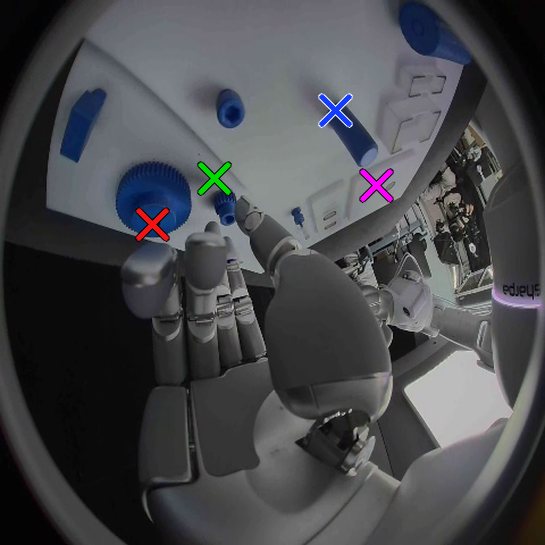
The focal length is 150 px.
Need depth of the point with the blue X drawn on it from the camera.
7.1 cm
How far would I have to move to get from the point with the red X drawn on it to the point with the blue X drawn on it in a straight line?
14.5 cm
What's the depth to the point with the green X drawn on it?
11.2 cm
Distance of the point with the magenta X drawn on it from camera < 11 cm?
no
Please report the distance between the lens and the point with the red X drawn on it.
9.6 cm
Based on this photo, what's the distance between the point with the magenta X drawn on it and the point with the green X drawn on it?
22.5 cm
